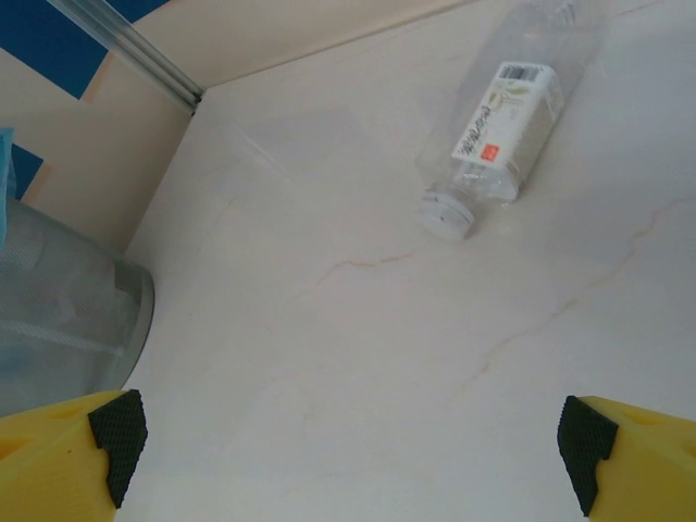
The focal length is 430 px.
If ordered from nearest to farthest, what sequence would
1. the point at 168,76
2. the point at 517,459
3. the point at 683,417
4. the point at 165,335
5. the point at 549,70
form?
the point at 683,417
the point at 517,459
the point at 549,70
the point at 165,335
the point at 168,76

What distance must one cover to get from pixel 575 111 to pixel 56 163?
67.4 cm

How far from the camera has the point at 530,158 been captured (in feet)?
0.957

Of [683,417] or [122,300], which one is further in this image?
[122,300]

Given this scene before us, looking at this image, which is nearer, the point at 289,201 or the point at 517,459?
the point at 517,459

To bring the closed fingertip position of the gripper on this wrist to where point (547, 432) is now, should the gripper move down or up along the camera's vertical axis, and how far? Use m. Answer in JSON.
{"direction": "down", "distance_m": 0.061}

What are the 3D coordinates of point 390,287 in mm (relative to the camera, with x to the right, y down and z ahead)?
(35, 21, 335)

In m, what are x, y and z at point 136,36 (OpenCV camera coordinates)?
(-0.335, -0.359, 0.676)

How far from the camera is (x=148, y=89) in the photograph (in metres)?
0.725

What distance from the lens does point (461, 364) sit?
10.93 inches

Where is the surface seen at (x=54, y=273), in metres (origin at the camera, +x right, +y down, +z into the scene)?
(-0.301, 0.013, 0.438)

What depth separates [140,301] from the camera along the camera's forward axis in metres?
0.511

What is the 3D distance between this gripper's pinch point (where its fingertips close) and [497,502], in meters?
0.191

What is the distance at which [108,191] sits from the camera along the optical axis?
2.238 feet

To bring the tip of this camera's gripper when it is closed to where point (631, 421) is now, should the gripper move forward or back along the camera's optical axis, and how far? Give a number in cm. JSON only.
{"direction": "back", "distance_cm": 1.7}

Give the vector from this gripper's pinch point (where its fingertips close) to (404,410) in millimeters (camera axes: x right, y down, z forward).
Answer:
(38, 67, 193)

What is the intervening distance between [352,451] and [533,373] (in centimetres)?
13.2

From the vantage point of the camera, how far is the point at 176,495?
14.54 inches

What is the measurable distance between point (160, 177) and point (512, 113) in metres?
0.641

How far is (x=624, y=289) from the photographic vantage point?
243 millimetres

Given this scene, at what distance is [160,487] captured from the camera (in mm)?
384

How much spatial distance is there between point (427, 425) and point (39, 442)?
0.242m

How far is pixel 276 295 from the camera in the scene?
405 mm

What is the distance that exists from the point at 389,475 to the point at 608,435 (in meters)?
0.223

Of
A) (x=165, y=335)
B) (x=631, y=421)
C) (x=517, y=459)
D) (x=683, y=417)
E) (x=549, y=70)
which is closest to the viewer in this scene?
(x=631, y=421)

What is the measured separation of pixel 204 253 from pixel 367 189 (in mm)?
223

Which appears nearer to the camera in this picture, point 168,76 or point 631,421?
point 631,421
